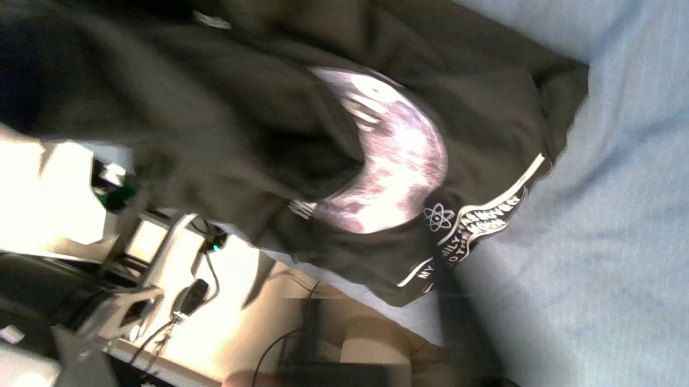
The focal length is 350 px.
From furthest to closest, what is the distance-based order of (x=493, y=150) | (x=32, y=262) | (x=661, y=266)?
(x=32, y=262) → (x=661, y=266) → (x=493, y=150)

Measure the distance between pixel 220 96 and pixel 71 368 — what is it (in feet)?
1.239

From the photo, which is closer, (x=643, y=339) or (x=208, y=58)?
(x=208, y=58)

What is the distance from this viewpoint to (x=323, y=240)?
0.912ft

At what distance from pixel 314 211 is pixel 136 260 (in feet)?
2.309

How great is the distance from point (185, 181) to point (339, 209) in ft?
0.356

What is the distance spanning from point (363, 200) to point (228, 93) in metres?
0.123

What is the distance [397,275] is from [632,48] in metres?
0.207

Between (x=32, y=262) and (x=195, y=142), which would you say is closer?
(x=195, y=142)

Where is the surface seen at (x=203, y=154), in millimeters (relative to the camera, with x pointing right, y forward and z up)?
(-66, 163, 20)

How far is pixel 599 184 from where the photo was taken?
9.48 inches

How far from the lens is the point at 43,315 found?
0.399m

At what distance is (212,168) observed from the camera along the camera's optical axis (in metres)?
0.170

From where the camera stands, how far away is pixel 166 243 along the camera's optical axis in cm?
76.8

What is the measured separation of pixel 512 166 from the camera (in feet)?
0.656

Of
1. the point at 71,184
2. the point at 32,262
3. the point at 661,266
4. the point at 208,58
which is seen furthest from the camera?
the point at 71,184

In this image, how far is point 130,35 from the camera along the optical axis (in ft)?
0.453

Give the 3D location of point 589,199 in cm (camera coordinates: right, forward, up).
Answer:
(17.7, 24.9, -0.2)

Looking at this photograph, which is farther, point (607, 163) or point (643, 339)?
point (643, 339)

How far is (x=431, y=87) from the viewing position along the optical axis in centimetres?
18.9

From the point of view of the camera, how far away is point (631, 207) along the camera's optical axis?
247mm

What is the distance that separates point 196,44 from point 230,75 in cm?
1.7

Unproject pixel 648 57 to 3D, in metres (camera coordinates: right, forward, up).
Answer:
(0.175, 0.197, 0.080)
